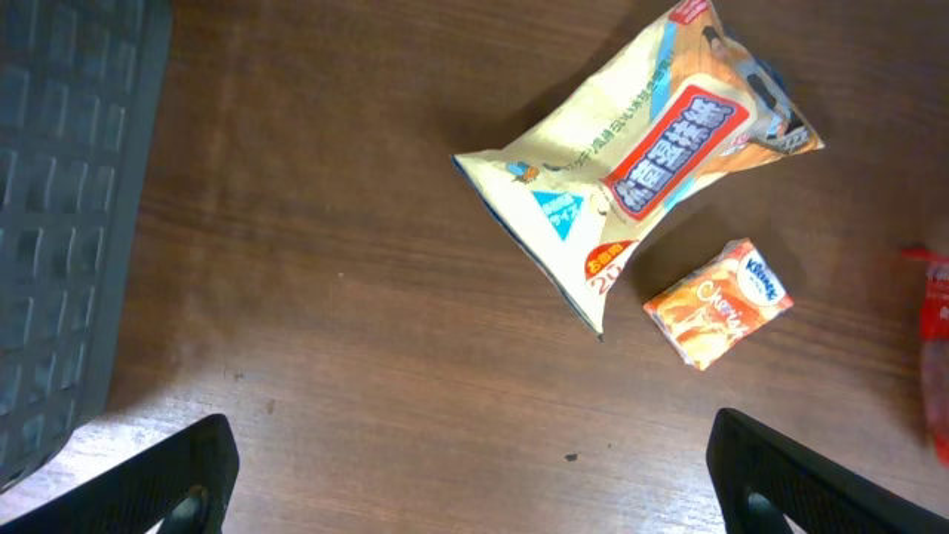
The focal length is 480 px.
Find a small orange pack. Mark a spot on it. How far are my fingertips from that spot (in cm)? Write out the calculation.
Where the fingertips would meet: pixel (471, 439), depth: about 9.5 cm
Small orange pack: pixel (718, 303), depth: about 29.8 cm
Forward = object depth - fingertip depth = 29.8 - 9.5 = 20.3 cm
Right of the fingertips: about 15.2 cm
Down from the fingertips: about -1.2 cm
Total distance = sqrt(forward^2 + right^2 + down^2) = sqrt(20.3^2 + 15.2^2 + (-1.2)^2) = 25.4 cm
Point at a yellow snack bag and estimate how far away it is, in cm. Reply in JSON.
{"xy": [638, 150], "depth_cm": 28.9}
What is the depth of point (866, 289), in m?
0.328
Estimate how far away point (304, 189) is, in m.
0.332
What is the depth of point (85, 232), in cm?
27.3
